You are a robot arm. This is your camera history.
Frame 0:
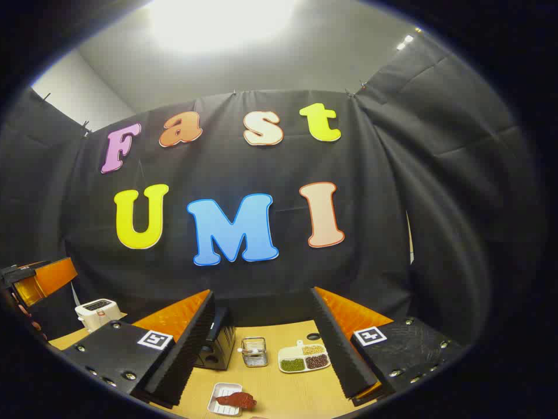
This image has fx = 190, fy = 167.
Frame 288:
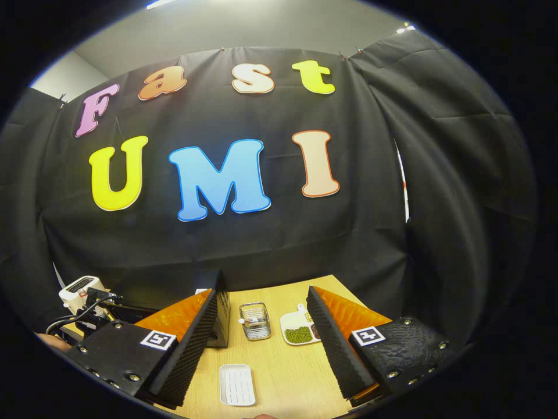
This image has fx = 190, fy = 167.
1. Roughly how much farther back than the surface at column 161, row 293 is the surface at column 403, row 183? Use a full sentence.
Relative to the camera, the surface at column 403, row 183 is deeper than the surface at column 161, row 293 by 31.2 centimetres.
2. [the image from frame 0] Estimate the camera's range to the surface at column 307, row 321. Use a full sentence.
The range from the camera to the surface at column 307, row 321 is 63.0 centimetres.
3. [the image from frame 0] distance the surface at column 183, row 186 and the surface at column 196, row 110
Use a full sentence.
The Euclidean distance from the surface at column 183, row 186 to the surface at column 196, row 110 measures 48.8 centimetres.
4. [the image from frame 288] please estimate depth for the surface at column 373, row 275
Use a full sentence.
From the lens, the surface at column 373, row 275 is about 69.9 centimetres away.
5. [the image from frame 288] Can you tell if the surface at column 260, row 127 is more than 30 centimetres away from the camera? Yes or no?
Yes.
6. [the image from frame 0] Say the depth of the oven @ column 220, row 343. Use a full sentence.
The camera sees the oven @ column 220, row 343 at a depth of 37.1 centimetres.
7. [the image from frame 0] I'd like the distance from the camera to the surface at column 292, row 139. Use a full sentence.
The surface at column 292, row 139 lies at roughly 80.4 centimetres from the camera.
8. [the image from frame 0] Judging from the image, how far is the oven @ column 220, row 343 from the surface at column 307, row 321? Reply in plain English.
Straight-line distance, the oven @ column 220, row 343 to the surface at column 307, row 321: 39.4 centimetres.
